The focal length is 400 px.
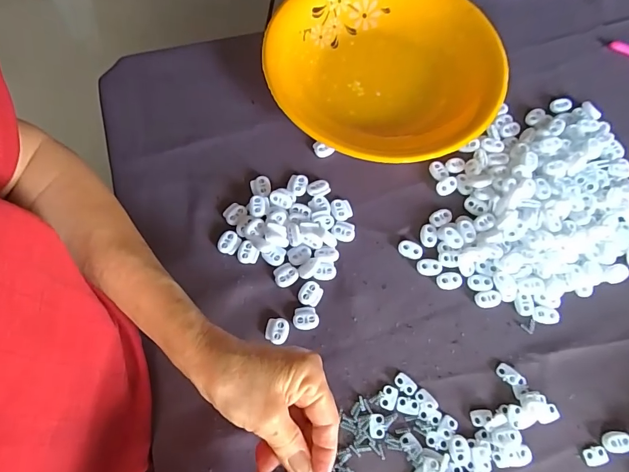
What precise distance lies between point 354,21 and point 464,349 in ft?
1.247

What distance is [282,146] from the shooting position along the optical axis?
41.5cm

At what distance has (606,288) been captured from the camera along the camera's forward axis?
39.3 centimetres

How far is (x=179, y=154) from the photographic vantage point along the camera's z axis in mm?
404

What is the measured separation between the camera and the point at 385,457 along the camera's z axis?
0.325 m

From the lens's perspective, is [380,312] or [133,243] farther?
[380,312]

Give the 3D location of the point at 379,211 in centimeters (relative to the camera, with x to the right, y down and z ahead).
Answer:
(6.1, -2.3, 40.2)

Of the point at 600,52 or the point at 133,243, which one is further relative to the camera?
the point at 600,52

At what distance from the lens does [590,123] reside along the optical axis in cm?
45.9

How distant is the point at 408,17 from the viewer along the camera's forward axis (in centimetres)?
48.7

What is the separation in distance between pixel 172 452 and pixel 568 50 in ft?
1.966

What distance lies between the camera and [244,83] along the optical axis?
444mm

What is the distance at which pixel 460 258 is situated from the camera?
38.8 cm

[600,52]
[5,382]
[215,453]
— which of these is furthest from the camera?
[600,52]

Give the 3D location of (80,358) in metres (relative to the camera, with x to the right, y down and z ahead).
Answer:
(-0.155, 0.081, 0.253)

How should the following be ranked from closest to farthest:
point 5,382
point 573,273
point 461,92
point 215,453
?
point 5,382 → point 215,453 → point 573,273 → point 461,92

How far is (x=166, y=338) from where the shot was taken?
25.4 cm

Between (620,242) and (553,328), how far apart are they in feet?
0.365

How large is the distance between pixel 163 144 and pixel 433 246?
288 millimetres

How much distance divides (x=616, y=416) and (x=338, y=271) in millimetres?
260

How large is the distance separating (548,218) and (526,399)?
0.167m

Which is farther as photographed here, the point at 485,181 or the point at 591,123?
the point at 591,123

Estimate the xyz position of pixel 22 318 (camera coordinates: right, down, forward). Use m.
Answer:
(-0.157, 0.044, 0.204)
